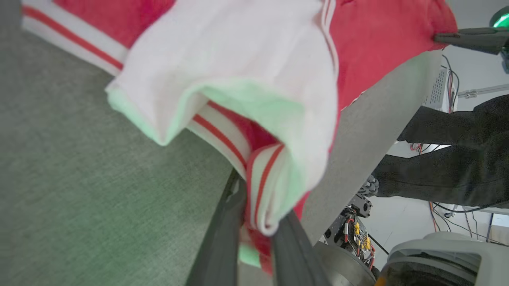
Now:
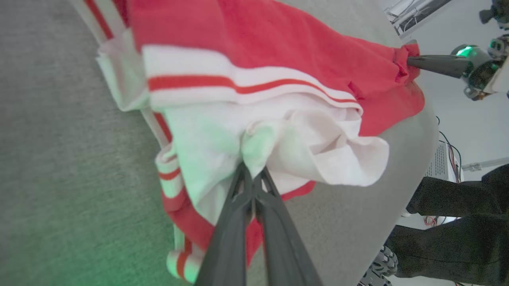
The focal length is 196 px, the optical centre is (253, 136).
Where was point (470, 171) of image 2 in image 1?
[465, 97]
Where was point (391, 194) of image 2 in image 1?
[378, 143]
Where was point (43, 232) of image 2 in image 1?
[66, 241]
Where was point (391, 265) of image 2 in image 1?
[372, 189]
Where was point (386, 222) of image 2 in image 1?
[368, 169]
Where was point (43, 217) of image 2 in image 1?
[62, 230]
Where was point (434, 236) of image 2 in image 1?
[414, 164]
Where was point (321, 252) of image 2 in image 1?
[306, 205]
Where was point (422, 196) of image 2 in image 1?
[413, 125]
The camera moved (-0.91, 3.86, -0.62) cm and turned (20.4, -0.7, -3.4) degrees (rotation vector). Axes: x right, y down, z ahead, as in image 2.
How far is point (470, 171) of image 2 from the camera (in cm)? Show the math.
In image 1: (465, 97)
Lens distortion: too large to triangulate
Depth ≈ 130.2 cm
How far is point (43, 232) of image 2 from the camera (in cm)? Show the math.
In image 1: (66, 241)
Lens distortion: too large to triangulate
Depth ≈ 8.1 cm
